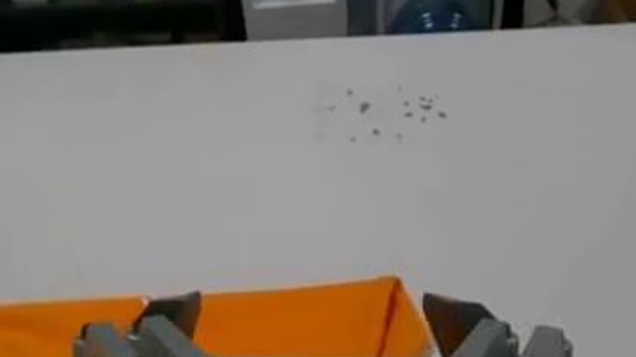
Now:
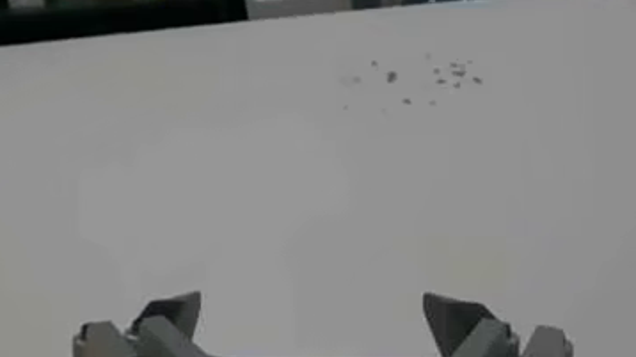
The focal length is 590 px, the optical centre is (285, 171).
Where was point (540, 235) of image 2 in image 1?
[482, 266]
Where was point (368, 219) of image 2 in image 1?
[331, 244]
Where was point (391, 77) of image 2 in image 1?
[364, 107]
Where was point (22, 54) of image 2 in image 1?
[22, 63]
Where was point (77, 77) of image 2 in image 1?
[73, 90]
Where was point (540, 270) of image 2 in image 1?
[477, 299]
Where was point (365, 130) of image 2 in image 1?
[336, 158]
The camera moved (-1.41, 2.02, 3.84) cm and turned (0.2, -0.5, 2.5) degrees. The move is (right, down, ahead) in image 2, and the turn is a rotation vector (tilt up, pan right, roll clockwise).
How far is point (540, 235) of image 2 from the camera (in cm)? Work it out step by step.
In image 1: (482, 266)
Lens distortion: small
Corrected for the turn = (482, 266) rotated by (-0.2, 0.5, -2.5) degrees = (492, 260)
Parallax in x = 492 - 540 = -48 px
Pixels from centre = 492 - 285 = 207 px
Depth = (focal length × move right - pixels from centre × move ahead) / parallax = (590 × (-1.41) - 207 × 3.84) / (-48) = (-831.9 - 794.88) / (-48) = -1626.78 / (-48) = 33.9 cm
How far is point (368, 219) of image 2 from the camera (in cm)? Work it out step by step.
In image 1: (331, 244)
Lens distortion: small
Corrected for the turn = (331, 244) rotated by (-0.2, 0.5, -2.5) degrees = (339, 244)
Parallax in x = 339 - 368 = -29 px
Pixels from centre = 339 - 285 = 54 px
Depth = (focal length × move right - pixels from centre × move ahead) / parallax = (590 × (-1.41) - 54 × 3.84) / (-29) = (-831.9 - 207.36) / (-29) = -1039.26 / (-29) = 35.8 cm
